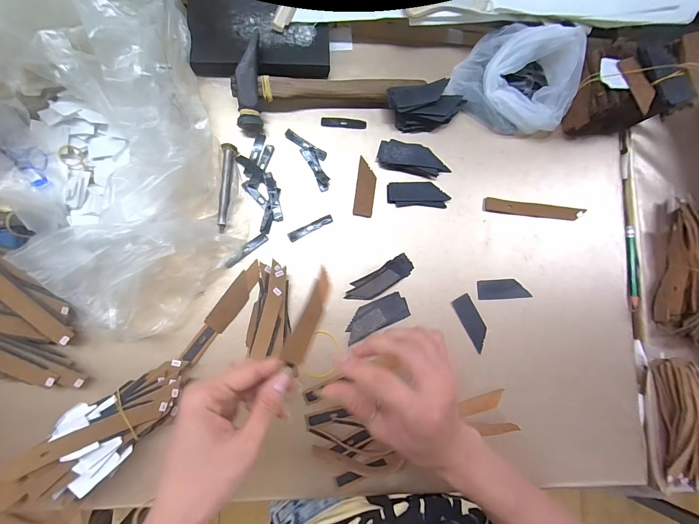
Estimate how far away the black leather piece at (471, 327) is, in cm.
36.7
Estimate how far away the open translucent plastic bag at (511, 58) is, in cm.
37.0
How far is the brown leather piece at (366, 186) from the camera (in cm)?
36.8
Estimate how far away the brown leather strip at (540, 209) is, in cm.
38.8
